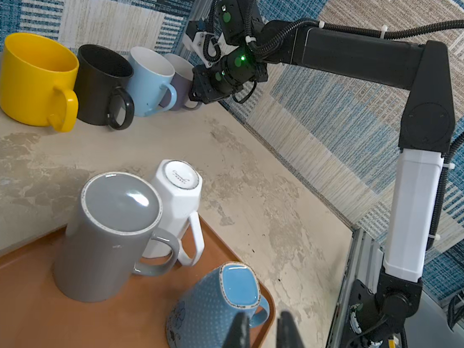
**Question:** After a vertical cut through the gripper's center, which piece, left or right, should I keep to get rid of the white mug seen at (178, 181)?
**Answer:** right

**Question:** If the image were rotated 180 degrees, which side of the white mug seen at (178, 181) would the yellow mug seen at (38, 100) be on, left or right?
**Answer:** right

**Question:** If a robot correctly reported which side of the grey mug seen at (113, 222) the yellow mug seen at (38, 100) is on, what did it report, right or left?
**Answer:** left

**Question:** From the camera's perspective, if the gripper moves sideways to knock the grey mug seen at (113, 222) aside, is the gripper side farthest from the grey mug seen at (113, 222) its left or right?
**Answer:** right

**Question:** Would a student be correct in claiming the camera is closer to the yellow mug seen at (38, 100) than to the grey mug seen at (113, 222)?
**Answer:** no

